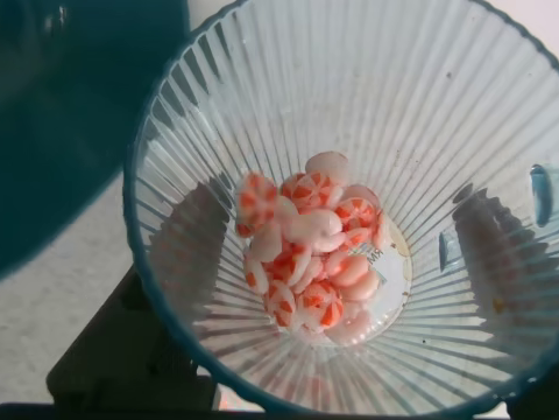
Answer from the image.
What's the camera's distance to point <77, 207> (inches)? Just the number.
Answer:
7.6
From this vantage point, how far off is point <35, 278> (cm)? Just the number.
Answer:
29.1
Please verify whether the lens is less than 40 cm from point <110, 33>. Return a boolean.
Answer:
true
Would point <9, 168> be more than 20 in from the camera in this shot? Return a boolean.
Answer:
false
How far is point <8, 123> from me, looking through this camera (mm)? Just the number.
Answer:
206
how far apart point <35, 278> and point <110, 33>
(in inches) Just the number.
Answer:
7.3
